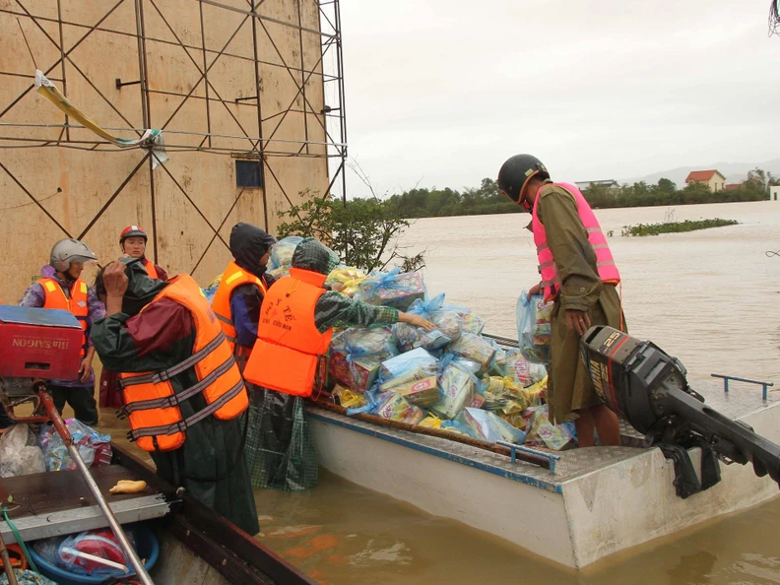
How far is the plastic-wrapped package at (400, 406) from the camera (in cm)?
430.9
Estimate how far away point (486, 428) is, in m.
4.12
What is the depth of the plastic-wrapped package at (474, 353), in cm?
477.0
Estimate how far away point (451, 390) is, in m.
4.36
